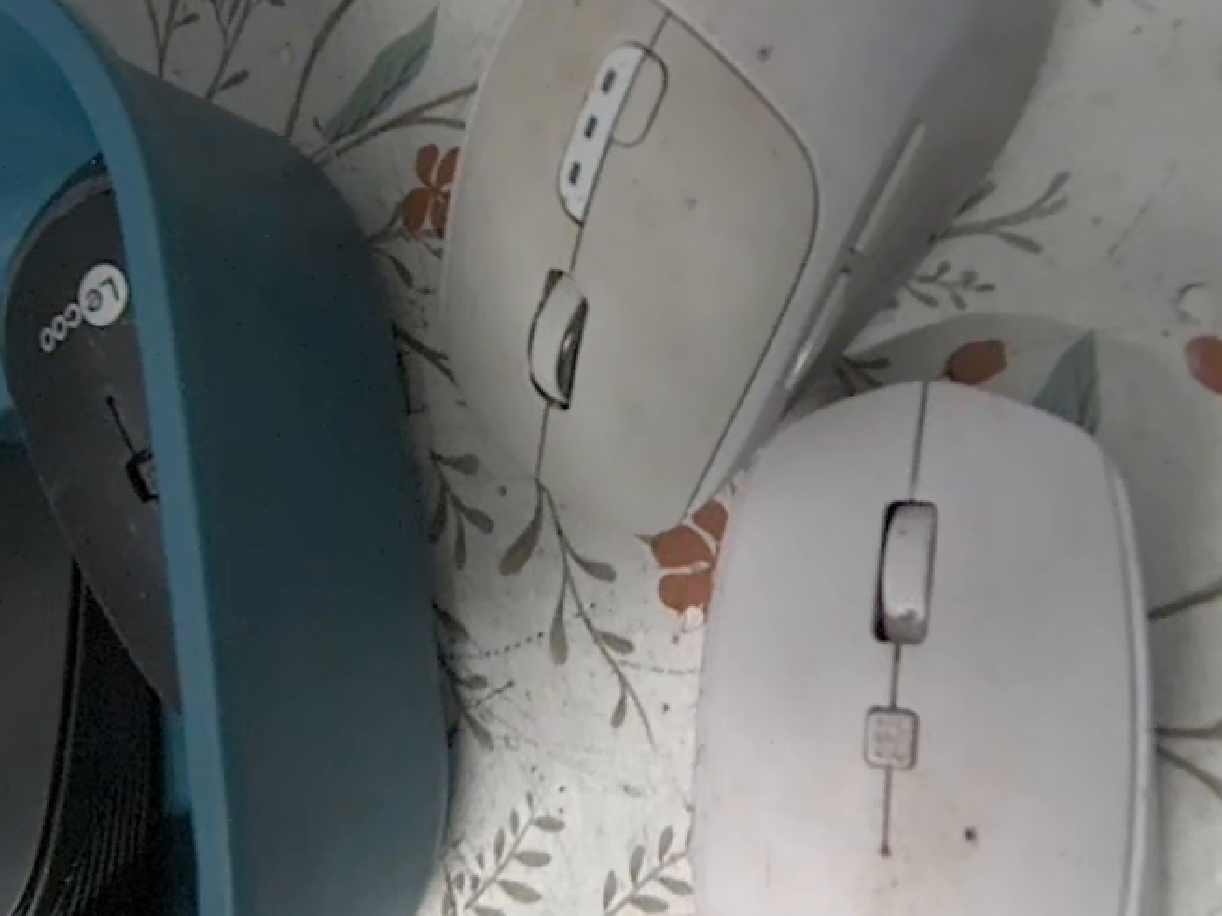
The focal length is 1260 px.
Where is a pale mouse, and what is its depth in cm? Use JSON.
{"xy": [924, 743], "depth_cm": 15.2}
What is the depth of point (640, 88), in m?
0.15
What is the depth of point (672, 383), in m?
0.16
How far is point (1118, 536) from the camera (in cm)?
15.3
